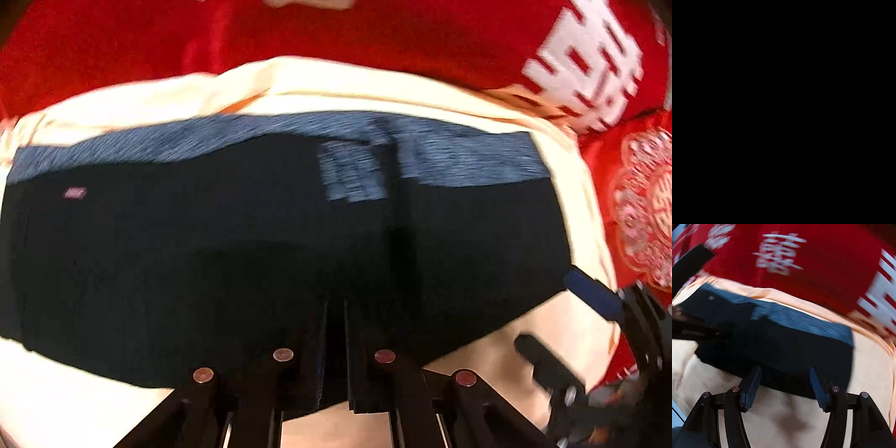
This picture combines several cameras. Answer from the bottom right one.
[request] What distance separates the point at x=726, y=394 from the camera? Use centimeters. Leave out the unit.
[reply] 6.3
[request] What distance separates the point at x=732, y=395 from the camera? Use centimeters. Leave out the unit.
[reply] 6.4
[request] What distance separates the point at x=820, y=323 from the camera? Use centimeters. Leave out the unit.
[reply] 24.0
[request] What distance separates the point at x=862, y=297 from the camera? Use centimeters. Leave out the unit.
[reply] 22.7
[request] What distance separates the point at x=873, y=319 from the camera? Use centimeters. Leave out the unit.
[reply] 24.8
